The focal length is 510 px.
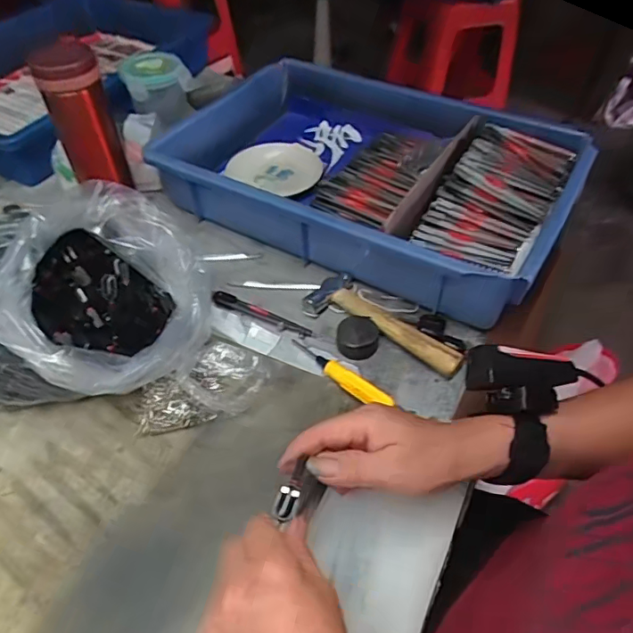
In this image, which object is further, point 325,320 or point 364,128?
point 364,128

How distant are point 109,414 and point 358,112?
1.718ft

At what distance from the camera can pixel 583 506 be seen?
0.881ft

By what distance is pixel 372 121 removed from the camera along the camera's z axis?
723 millimetres

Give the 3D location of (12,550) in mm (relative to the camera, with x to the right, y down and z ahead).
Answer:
(-218, 168, 363)

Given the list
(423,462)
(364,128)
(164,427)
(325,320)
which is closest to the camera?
(423,462)

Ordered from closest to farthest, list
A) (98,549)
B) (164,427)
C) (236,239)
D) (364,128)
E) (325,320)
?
1. (98,549)
2. (164,427)
3. (325,320)
4. (236,239)
5. (364,128)

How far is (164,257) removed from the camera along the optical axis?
492 millimetres

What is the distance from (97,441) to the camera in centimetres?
41.9

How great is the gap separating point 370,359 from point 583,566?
0.252m

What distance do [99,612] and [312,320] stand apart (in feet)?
0.952

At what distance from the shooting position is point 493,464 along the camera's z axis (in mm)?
335

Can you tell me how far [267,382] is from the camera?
45.0 cm

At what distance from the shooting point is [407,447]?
320mm

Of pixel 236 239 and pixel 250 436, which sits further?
pixel 236 239

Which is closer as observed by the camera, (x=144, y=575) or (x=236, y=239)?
(x=144, y=575)

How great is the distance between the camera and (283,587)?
0.243 meters

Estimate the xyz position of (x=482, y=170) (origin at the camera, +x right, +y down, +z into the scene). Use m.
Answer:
(0.184, -0.161, 0.575)

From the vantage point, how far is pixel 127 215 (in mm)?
480

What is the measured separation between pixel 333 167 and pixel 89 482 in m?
0.468

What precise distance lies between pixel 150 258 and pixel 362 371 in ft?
0.743

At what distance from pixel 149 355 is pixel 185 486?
0.107 m

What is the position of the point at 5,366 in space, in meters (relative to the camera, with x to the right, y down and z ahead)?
(-0.240, 0.039, 0.391)
